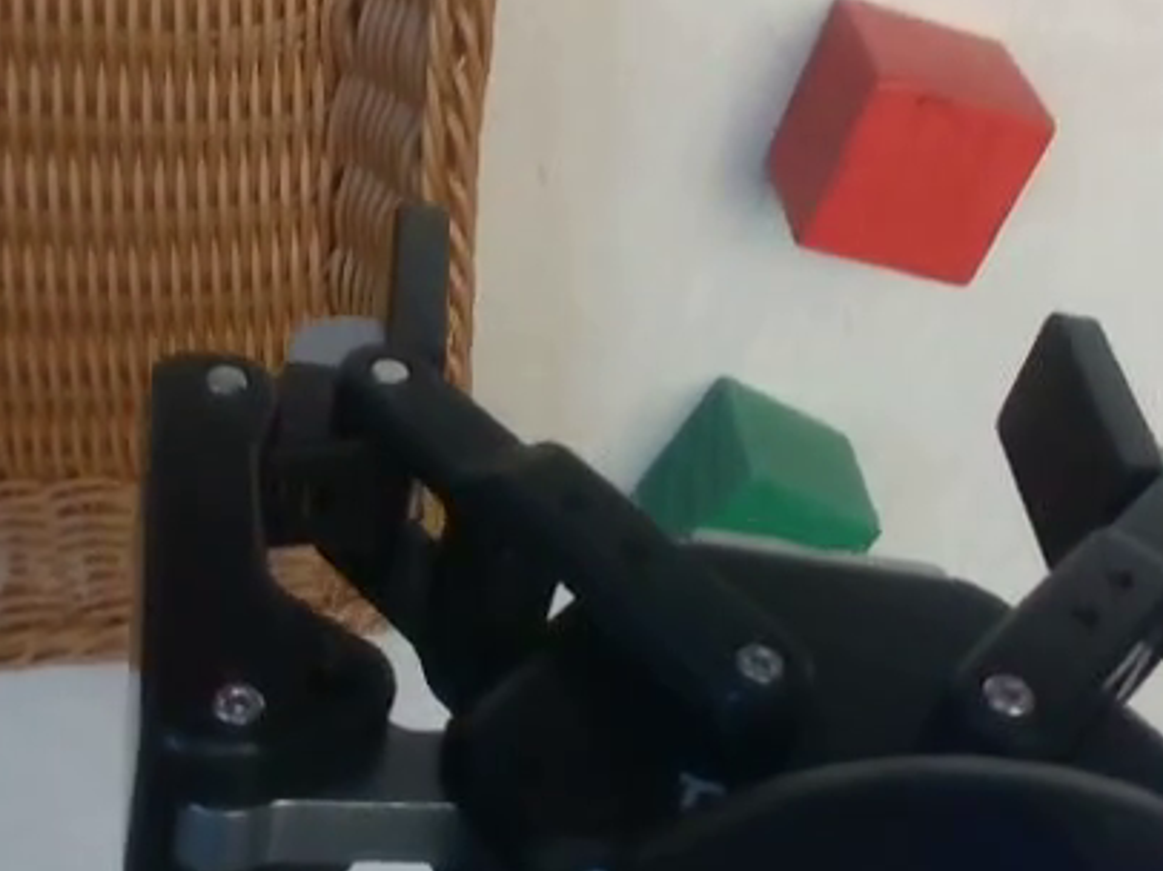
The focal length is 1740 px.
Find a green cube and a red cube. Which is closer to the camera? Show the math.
Green cube: at (751, 465), depth ~ 50.1 cm
Red cube: at (915, 133), depth ~ 43.0 cm
Compare the depths: 43.0 < 50.1
Closer to the camera: red cube
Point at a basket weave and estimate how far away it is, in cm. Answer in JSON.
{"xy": [7, 118], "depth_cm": 44.7}
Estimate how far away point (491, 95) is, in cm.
46.8
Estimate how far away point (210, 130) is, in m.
0.452
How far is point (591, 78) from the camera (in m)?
0.467
